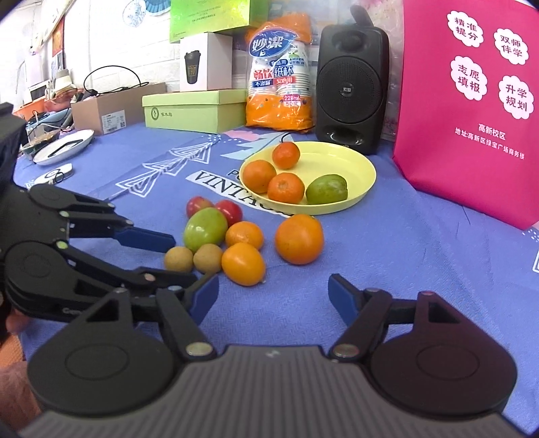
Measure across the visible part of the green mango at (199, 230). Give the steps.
Physical size ≈ 4.3 cm
Edge pixels: (182, 236), (227, 221)
Size in the image = √((227 - 182)² + (236 - 221)²) = 47 px
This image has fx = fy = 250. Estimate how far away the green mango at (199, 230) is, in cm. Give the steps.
Depth = focal length × physical size / size in the image = 250 × 4.3 / 47 = 22.9 cm
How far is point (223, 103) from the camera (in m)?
0.475
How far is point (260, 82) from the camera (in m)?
0.479
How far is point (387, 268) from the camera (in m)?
0.207
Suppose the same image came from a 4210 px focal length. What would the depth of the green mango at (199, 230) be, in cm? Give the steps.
Depth = focal length × physical size / size in the image = 4210 × 4.3 / 47 = 385.2 cm
